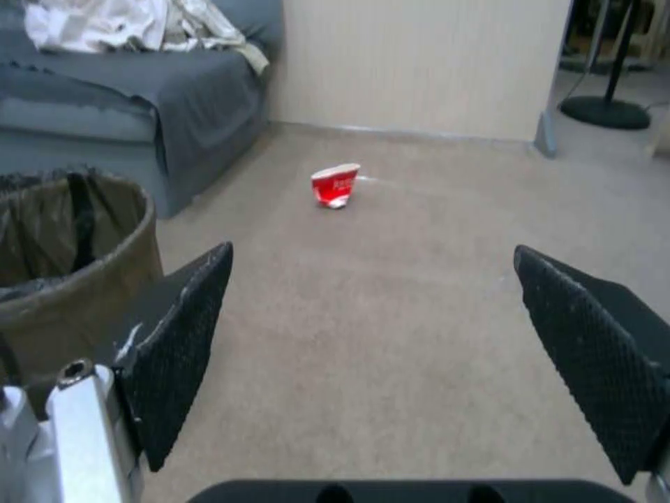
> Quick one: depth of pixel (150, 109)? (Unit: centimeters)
78.6 centimeters
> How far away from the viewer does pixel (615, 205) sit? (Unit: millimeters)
1049 millimeters
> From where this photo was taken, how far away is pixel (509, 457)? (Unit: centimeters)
48.0 centimeters
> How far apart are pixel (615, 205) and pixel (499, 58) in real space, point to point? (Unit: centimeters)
58.1 centimeters
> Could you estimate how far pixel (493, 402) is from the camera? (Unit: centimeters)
54.4 centimeters
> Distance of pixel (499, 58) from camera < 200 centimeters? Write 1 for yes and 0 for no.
1
